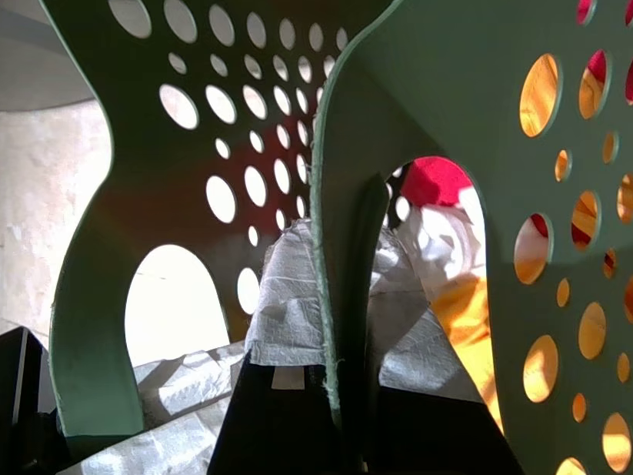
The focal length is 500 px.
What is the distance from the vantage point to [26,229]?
133.0 cm

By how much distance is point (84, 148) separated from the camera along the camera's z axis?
1178 millimetres

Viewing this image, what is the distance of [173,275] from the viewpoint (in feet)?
3.25

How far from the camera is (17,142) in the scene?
4.472 ft

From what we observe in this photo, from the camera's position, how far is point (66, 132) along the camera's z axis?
122.1 centimetres

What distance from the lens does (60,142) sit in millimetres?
1239

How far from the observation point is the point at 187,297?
3.172ft
